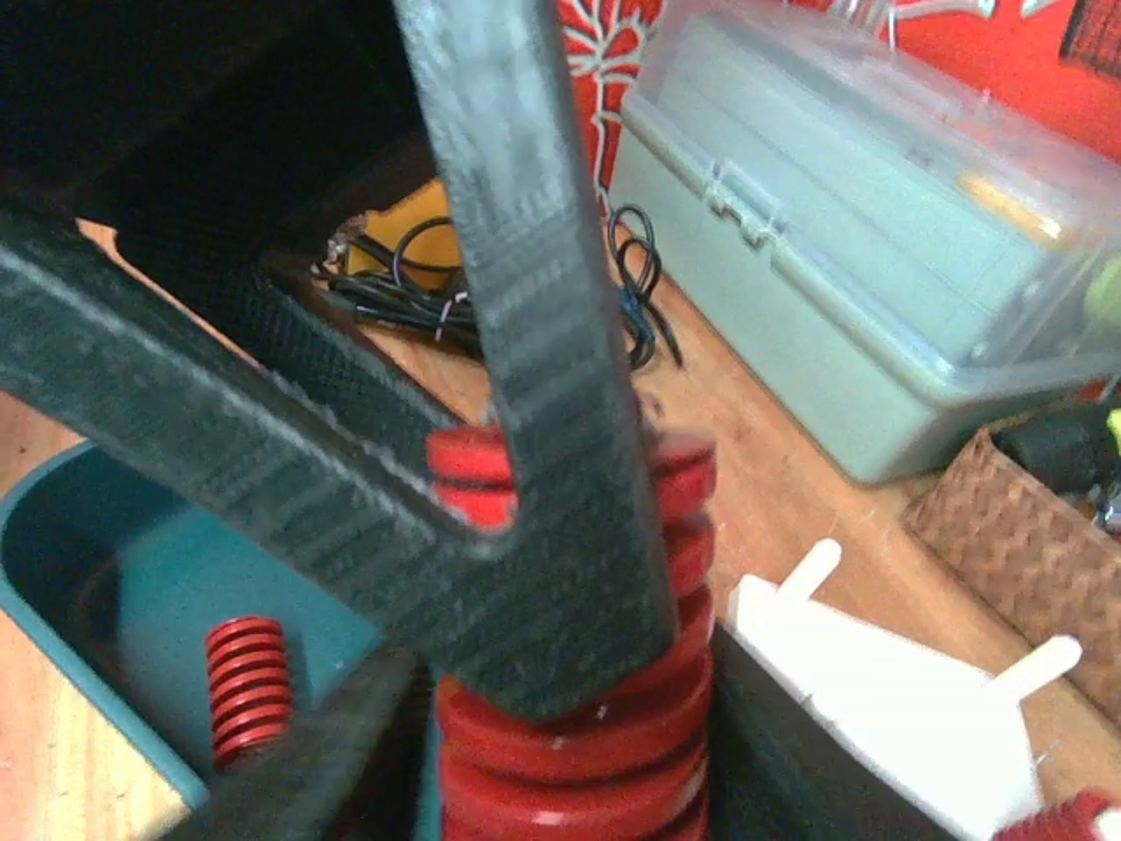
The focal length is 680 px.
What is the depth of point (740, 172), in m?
0.526
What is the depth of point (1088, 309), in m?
0.405
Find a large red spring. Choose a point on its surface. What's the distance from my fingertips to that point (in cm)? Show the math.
Where the fingertips would meet: pixel (561, 651), depth: about 9.6 cm
Large red spring: pixel (247, 652), depth: about 26.6 cm
Forward = object depth - fingertip depth = 26.6 - 9.6 = 17.0 cm
Right of the fingertips: about -12.2 cm
Down from the fingertips: about 6.0 cm
Straight-line distance = sqrt(forward^2 + right^2 + down^2) = sqrt(17.0^2 + (-12.2)^2 + 6.0^2) = 21.8 cm
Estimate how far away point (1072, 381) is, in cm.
45.5
